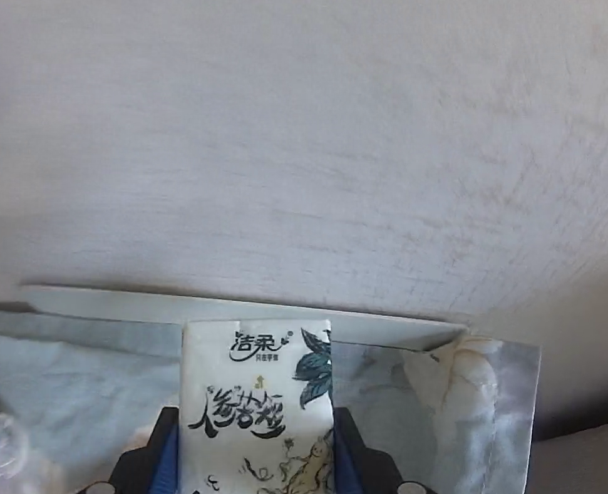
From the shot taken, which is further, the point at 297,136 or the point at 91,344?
the point at 91,344

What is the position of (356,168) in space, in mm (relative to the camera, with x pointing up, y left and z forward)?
(28, -19, 134)

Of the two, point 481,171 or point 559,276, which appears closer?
point 481,171

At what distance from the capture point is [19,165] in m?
0.136

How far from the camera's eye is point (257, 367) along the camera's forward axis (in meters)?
0.111

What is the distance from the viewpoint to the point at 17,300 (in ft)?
0.814

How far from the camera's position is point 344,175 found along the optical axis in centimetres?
13.8

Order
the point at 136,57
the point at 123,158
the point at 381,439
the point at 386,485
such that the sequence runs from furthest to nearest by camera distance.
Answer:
1. the point at 381,439
2. the point at 123,158
3. the point at 136,57
4. the point at 386,485

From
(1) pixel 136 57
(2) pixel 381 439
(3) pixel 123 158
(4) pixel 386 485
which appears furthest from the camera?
(2) pixel 381 439

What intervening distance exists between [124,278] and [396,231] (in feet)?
0.527

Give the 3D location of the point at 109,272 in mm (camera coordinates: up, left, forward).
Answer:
(-12, 117, 211)

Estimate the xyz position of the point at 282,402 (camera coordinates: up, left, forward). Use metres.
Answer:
(-0.045, 0.006, 0.106)

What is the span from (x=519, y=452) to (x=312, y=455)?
4.77 inches

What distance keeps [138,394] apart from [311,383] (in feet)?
0.501

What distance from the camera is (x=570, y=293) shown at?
0.173 meters

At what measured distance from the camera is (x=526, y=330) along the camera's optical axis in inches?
8.34

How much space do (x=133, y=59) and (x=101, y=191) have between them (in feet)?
0.245

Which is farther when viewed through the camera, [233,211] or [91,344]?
[91,344]

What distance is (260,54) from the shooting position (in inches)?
3.88

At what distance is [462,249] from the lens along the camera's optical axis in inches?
6.40

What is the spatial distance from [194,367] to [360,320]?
0.412 feet

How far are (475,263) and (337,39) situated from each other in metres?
0.121

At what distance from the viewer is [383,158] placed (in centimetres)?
12.8
